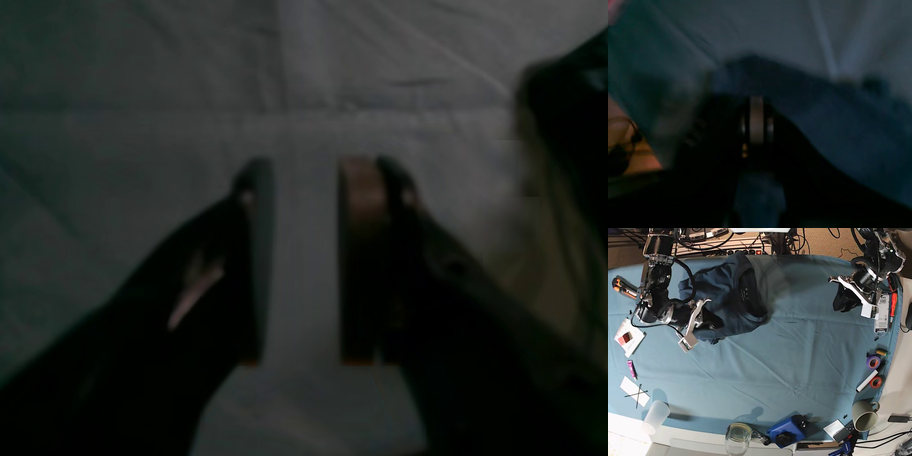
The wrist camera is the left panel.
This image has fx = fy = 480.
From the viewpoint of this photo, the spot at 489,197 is 0.254 m away.
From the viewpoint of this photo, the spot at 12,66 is 0.197 m away.
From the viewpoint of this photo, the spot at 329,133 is 0.233 m away.
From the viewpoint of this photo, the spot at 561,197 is 0.269 m away.
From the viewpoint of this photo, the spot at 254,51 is 0.229 m away.
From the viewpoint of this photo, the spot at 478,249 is 0.247 m away.
